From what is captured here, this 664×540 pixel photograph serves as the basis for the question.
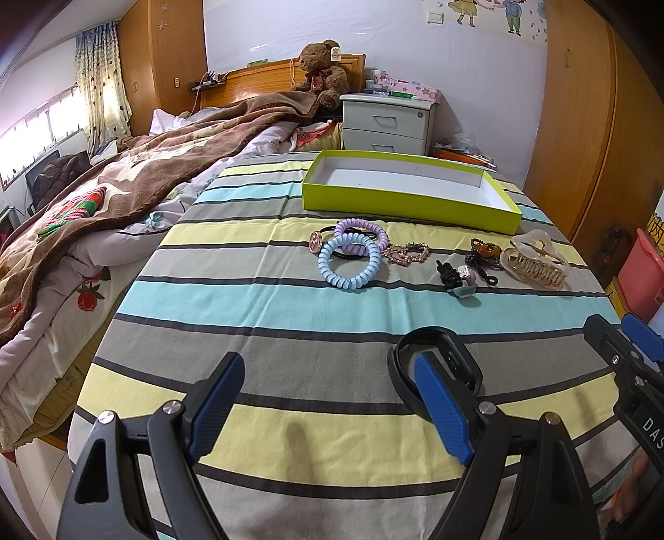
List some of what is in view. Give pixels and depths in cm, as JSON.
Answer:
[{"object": "striped cloth", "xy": [291, 299], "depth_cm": 20.1}]

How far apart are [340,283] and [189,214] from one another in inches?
9.84

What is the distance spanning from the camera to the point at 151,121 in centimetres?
143.9

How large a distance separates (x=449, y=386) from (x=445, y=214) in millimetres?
237

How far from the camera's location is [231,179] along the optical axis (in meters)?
0.388

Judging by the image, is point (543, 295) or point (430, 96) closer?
point (543, 295)

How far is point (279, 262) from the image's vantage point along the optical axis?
0.232 meters

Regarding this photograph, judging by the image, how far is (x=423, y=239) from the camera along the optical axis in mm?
255

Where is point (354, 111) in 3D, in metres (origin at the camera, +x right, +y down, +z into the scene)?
(0.117, -0.780, 0.946)

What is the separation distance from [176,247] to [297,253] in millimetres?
147

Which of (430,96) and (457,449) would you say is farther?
(430,96)

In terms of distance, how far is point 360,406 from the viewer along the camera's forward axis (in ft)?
0.460

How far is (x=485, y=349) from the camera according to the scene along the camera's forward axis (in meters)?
0.162

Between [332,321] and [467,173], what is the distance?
0.359 m

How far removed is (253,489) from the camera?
4.05 inches

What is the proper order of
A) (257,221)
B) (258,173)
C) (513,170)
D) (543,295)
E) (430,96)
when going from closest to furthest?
(543,295) → (257,221) → (258,173) → (430,96) → (513,170)

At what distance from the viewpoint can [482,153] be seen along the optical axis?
1.150m

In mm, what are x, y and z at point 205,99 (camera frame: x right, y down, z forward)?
(-1061, -1614, 1575)
